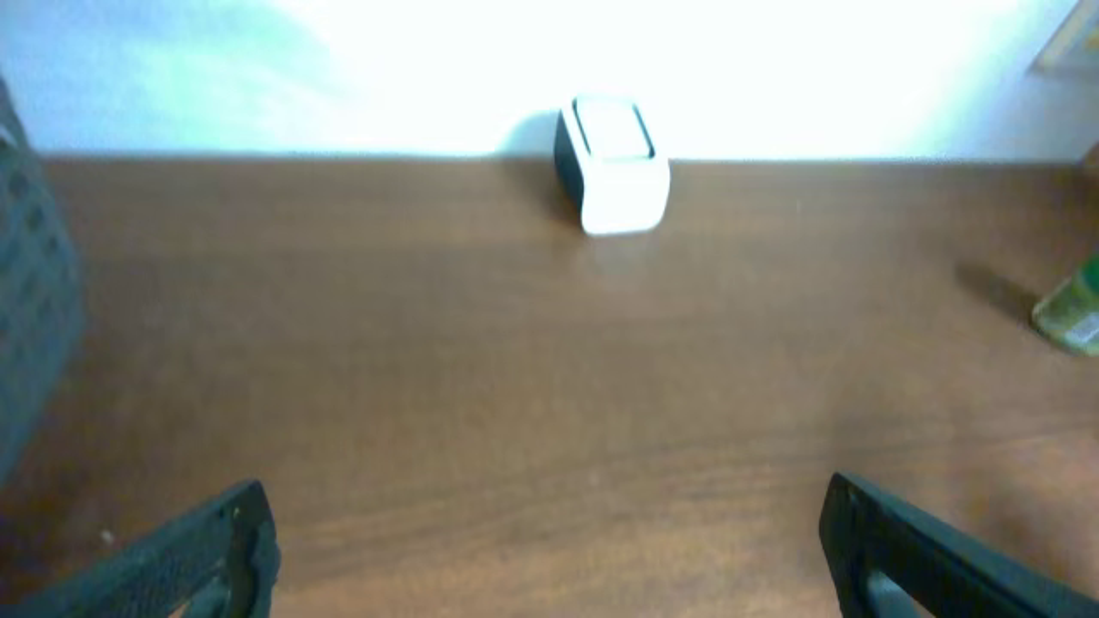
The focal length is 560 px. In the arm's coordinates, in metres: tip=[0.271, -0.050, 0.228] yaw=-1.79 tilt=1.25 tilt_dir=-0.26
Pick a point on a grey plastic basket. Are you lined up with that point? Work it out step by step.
Grey plastic basket: at (40, 273)
Going straight down, the gripper lands: below the picture
Error right in the picture ~ -0.285 m
Error up in the picture ~ 0.202 m
Picture right, in the arm's axes = (cos(yaw), sin(yaw)) = (cos(-1.79), sin(-1.79)) = (-0.217, -0.976)
Picture up, in the arm's axes = (-sin(yaw), cos(yaw)) = (0.976, -0.217)
Move = error right * picture right + error up * picture up = -0.285 * (-0.217, -0.976) + 0.202 * (0.976, -0.217) = (0.259, 0.234) m
Target = tip + move = (0.271, -0.050) + (0.259, 0.234) = (0.530, 0.184) m
Distance to move = sqrt(0.259**2 + 0.234**2) = 0.349 m
Lined up (within 0.02 m)? 0.349 >= 0.02, so no
